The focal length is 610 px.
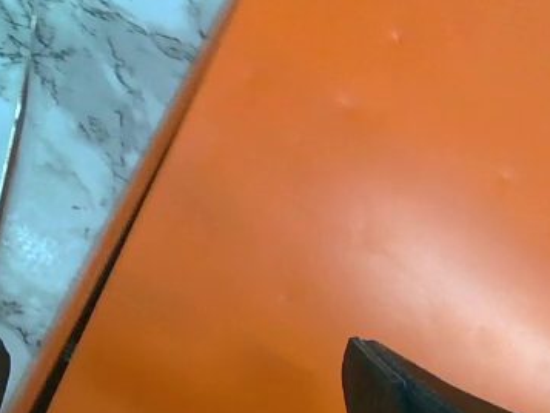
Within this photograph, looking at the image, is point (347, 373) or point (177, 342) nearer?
point (347, 373)

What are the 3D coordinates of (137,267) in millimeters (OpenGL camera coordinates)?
(-42, -19, -182)

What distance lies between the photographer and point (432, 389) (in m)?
0.108

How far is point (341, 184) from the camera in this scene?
19.1 centimetres

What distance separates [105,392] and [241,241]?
6.2 centimetres

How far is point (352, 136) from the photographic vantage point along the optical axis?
7.70 inches

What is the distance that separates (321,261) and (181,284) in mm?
43

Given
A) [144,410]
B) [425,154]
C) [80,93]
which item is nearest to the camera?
[144,410]

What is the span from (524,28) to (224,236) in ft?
0.373

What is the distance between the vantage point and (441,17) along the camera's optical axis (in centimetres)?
20.6

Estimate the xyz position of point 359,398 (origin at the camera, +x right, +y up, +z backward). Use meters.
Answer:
(0.019, -0.043, -0.136)

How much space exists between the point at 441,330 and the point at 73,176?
0.189 metres

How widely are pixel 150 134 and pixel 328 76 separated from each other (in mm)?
132

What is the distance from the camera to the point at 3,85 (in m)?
0.280

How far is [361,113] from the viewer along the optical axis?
198 millimetres

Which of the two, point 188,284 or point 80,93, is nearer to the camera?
point 188,284

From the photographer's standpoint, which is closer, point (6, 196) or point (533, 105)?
point (533, 105)

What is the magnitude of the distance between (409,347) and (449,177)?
53 millimetres

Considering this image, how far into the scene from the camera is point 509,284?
0.608ft

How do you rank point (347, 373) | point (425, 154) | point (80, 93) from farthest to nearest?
point (80, 93) → point (425, 154) → point (347, 373)

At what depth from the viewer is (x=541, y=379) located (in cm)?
17.9

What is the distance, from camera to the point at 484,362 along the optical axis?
179 mm

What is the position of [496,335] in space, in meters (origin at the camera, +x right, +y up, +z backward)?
(0.064, -0.038, -0.181)
